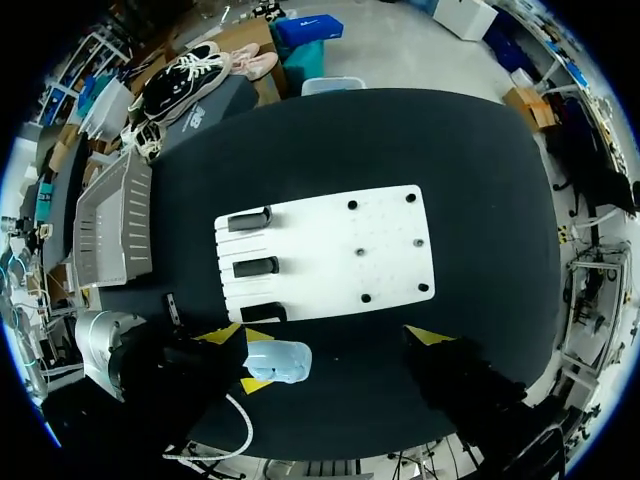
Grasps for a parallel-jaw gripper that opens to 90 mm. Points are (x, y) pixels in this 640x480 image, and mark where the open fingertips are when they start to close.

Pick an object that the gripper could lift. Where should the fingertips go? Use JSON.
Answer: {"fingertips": [[253, 207], [257, 237]]}

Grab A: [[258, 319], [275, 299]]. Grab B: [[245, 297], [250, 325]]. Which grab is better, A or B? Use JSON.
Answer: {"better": "B", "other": "finger_hits_object"}

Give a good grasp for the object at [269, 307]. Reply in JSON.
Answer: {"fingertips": [[263, 295], [270, 323]]}

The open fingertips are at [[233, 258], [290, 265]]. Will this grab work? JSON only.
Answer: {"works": true}

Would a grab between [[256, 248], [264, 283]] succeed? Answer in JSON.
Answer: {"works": true}

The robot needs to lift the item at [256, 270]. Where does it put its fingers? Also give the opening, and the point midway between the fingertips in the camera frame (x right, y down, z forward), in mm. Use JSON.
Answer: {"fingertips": [[258, 250], [263, 281]], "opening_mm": 43, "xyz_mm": [-84, 20, 271]}

